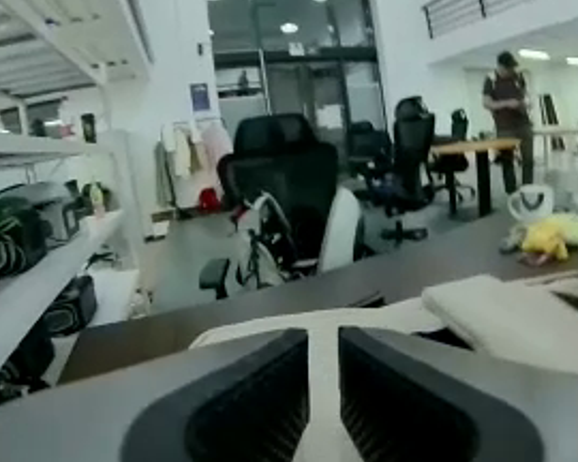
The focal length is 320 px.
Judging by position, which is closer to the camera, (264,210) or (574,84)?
(264,210)

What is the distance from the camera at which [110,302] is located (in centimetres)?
168.6

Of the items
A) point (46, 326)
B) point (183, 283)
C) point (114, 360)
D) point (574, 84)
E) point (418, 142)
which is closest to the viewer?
point (114, 360)

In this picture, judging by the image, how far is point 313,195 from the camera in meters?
1.361

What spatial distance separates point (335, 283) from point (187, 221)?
5.036m

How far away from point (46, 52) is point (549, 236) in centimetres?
182.6

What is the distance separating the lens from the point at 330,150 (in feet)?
4.443

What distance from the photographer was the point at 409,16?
5.509 metres

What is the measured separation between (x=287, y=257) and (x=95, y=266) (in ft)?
12.669

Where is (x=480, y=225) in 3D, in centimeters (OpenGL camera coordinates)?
(47.0, 0.1, -72.0)

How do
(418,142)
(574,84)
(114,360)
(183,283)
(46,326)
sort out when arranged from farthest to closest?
(574,84) → (183,283) → (418,142) → (46,326) → (114,360)

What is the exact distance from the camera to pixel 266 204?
3.967 feet

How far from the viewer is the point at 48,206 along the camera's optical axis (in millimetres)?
1199

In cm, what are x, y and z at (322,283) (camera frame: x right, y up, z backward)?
(6.0, -9.8, -60.0)

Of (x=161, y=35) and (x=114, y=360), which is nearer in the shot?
(x=114, y=360)

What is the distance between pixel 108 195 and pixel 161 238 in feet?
3.460

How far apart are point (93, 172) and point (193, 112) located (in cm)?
184.1

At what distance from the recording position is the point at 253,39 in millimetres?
5199

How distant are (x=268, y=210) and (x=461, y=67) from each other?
7034mm

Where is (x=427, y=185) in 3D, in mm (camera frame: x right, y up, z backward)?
(1038, 328, -2274)

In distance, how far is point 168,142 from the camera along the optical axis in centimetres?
483.9

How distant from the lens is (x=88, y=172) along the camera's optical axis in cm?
447.1

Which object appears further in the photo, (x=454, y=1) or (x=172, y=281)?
(x=454, y=1)
